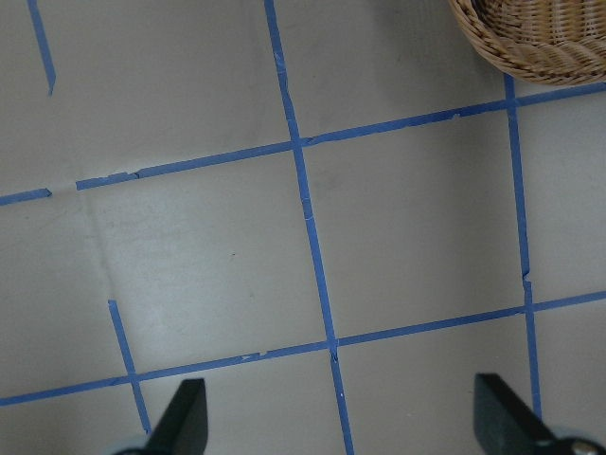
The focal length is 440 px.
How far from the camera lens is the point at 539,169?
0.488 meters

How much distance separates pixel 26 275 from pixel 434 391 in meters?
0.503

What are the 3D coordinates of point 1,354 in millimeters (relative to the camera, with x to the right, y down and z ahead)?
(-366, 152, 527)

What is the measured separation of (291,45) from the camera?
1.512 ft

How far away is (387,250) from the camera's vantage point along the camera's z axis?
0.505m

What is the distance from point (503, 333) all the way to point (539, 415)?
12.4 cm

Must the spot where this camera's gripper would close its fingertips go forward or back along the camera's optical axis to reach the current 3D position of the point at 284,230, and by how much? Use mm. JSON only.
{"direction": "forward", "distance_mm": 339}

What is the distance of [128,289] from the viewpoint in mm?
512

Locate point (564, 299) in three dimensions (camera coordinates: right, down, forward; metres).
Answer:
(0.306, 0.084, 0.518)

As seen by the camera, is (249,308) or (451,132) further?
(249,308)

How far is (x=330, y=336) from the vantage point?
0.524 metres

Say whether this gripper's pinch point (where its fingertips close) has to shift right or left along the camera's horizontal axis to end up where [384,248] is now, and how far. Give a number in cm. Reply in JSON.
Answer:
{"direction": "right", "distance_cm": 8.0}

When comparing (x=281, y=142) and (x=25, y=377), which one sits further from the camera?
(x=25, y=377)

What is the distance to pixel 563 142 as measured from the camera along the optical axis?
0.483 meters

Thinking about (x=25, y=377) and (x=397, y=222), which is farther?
(x=25, y=377)

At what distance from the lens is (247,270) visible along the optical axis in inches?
20.00

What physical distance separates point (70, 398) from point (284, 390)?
10.37 inches

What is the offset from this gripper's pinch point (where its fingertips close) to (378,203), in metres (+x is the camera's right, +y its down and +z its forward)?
(0.070, -0.085, 0.334)

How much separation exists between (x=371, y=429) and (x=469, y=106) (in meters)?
0.401

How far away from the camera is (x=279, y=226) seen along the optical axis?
1.634 ft

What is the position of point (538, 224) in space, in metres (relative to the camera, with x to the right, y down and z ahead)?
(0.265, -0.004, 0.500)

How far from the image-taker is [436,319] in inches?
20.53

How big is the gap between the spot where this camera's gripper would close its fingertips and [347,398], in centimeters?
41.2

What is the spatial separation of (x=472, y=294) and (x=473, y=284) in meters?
0.012

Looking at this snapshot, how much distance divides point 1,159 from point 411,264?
0.472m
